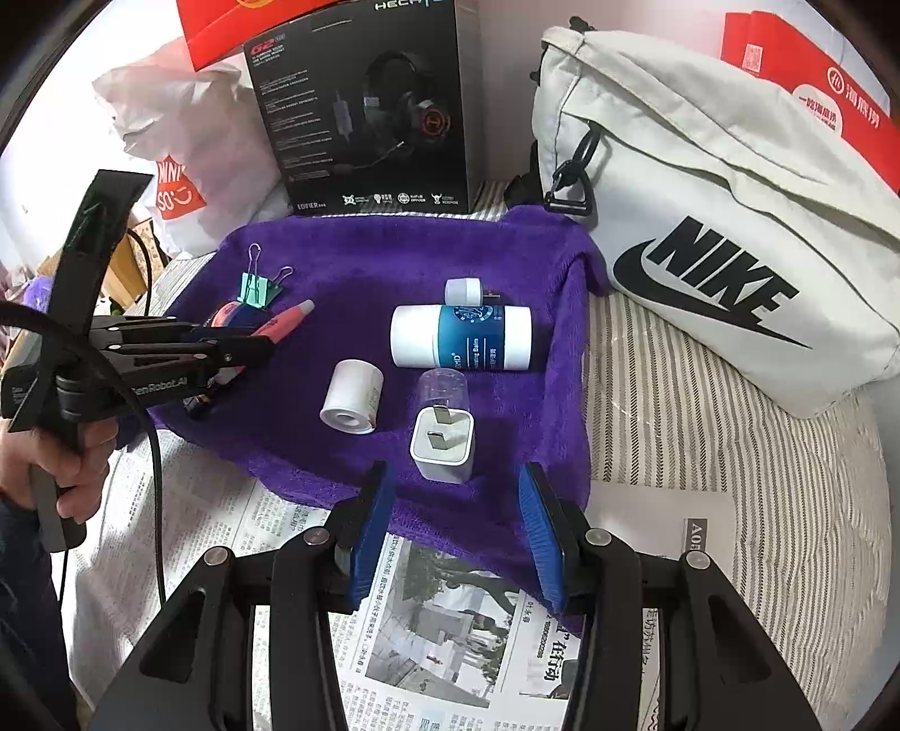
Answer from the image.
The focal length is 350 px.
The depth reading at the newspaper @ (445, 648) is 125 mm.
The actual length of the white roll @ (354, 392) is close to 40 mm.
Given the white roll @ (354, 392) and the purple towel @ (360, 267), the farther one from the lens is the purple towel.
